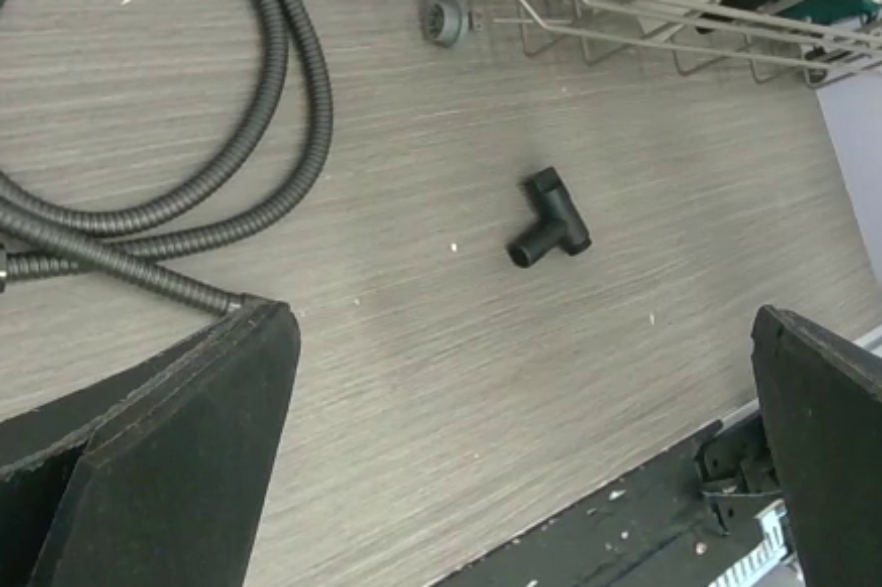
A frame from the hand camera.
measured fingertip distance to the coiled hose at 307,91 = 37.3 cm.
